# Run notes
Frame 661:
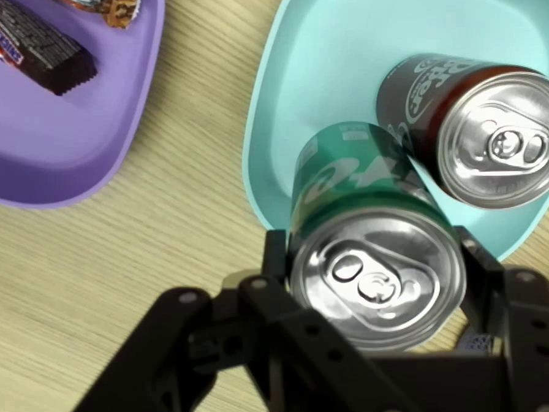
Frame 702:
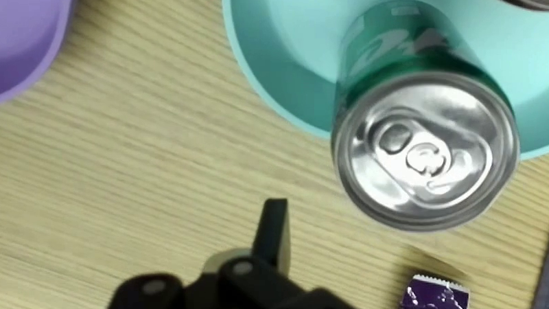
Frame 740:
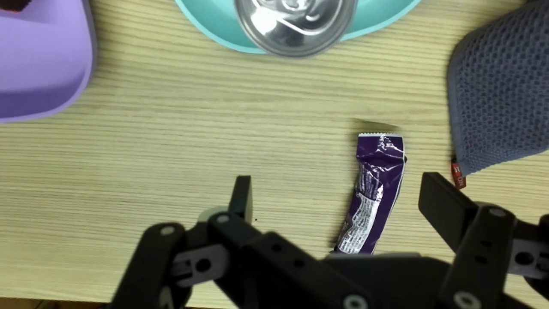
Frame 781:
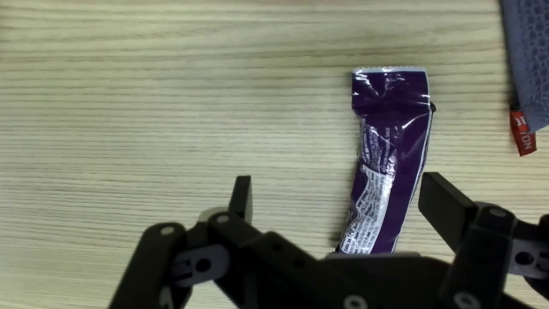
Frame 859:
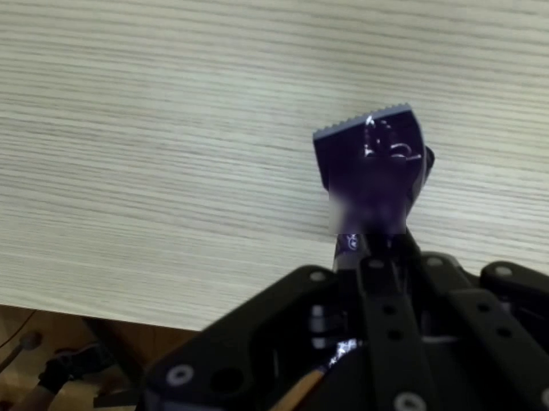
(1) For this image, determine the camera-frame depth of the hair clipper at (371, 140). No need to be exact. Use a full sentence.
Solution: From the lens, the hair clipper at (371, 140) is about 14cm away.
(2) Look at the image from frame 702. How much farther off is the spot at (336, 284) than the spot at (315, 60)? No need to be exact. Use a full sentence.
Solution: Relative to the camera, the spot at (336, 284) is deeper than the spot at (315, 60) by 6cm.
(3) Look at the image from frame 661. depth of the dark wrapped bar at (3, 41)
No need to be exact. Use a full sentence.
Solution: The range from the camera to the dark wrapped bar at (3, 41) is 23cm.
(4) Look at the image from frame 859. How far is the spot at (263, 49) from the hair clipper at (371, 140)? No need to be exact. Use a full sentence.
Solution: The spot at (263, 49) and the hair clipper at (371, 140) are 10cm apart.
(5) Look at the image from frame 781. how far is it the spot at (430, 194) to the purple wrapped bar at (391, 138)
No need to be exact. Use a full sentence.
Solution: The vector from the spot at (430, 194) to the purple wrapped bar at (391, 138) has a length of 4cm.
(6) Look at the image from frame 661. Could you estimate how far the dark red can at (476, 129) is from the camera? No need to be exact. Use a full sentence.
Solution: The distance between the lens and the dark red can at (476, 129) is 17cm.
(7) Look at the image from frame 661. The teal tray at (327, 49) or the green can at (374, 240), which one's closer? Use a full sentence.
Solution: When the green can at (374, 240) and the teal tray at (327, 49) are compared by distance to the camera, the closer is the green can.
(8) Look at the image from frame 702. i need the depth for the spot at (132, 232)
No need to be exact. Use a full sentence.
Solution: Seen from the camera, the spot at (132, 232) lies at a depth of 30cm.
